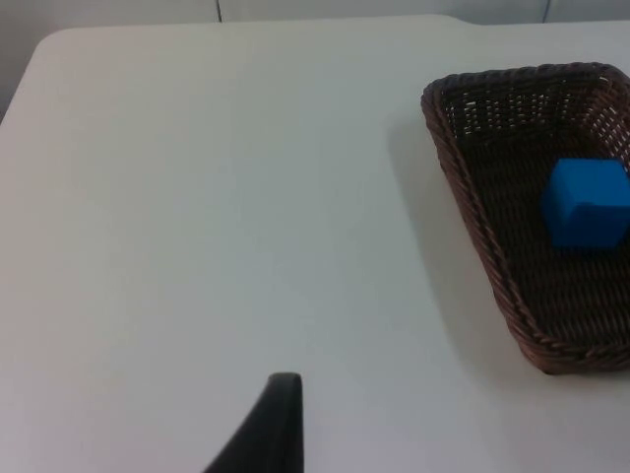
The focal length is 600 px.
estimated depth of the basket @ (472, 207): 444 mm
estimated depth of point (522, 419): 412 mm
estimated depth of point (519, 360): 441 mm
estimated depth of point (586, 26): 722 mm
